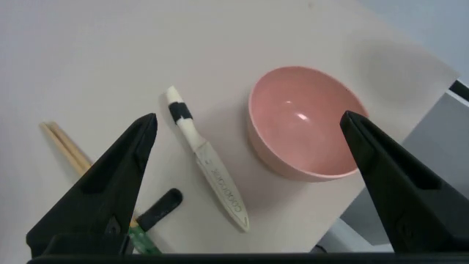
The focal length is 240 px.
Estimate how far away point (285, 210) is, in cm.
27.7
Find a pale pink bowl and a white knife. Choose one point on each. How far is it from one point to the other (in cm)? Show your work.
Pale pink bowl: pixel (300, 100), depth ≈ 33.9 cm
White knife: pixel (210, 165), depth ≈ 27.9 cm
Difference in the image plane ≈ 14.9 cm
Depth difference = 33.9 − 27.9 = 6.0 cm
Total distance = √(difference in the image plane² + depth difference²) = √(14.9² + 6.0²) = 16.1 cm
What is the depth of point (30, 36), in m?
0.34
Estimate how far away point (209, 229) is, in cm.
25.1
